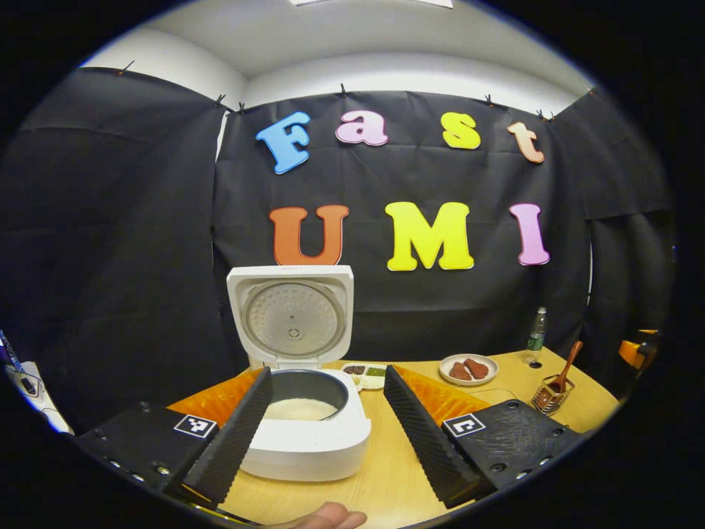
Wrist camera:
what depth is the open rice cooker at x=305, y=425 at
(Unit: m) 0.226 meters
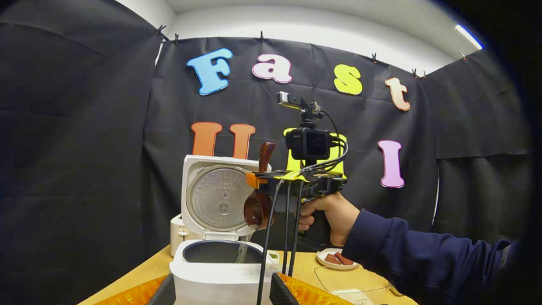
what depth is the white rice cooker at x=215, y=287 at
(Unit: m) 0.223 meters
